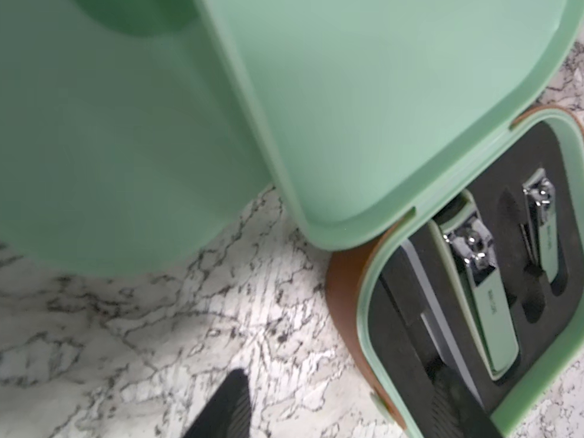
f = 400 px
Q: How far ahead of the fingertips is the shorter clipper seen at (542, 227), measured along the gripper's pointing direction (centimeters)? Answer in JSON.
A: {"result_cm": 6.0}
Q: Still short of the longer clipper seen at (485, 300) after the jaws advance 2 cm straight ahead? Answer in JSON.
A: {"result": true}
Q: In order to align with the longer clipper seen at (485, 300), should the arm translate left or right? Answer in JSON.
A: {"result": "right"}
